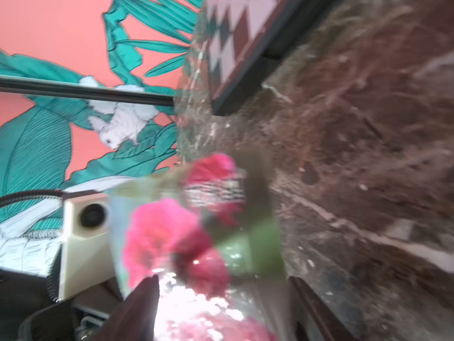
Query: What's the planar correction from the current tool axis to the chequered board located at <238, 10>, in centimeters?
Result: 1.3 cm to the right; 12.8 cm up
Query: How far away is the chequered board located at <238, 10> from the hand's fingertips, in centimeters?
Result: about 19.7 cm
